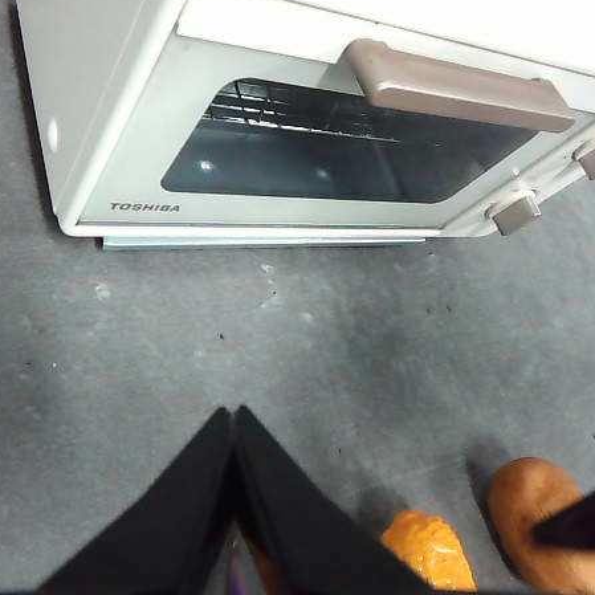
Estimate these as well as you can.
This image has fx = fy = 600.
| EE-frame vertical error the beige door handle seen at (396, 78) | 6 centimeters up |
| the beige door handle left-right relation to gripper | right |
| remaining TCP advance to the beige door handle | 15 centimeters |
